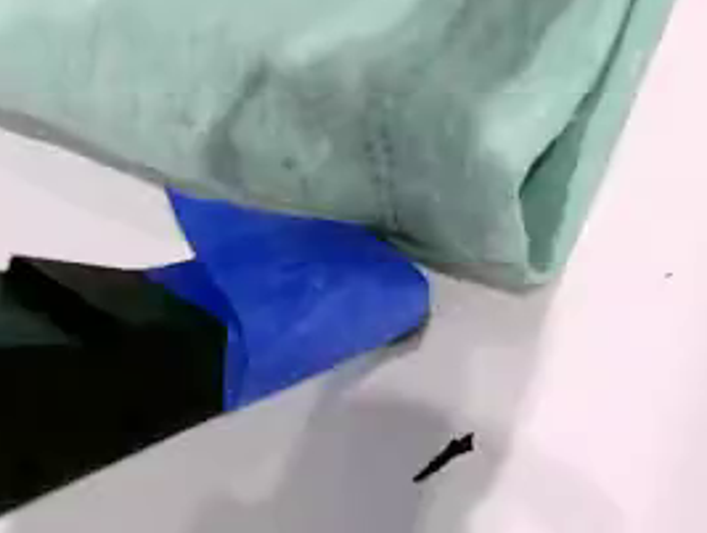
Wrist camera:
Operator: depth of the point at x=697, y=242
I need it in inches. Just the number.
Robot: 3.2
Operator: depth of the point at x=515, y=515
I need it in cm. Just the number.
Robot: 8.6
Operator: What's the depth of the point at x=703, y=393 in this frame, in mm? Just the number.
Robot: 78
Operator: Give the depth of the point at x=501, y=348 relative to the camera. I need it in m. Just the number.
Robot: 0.090
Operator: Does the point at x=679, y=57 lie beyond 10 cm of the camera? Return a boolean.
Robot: false
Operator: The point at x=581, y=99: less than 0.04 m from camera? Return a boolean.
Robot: false
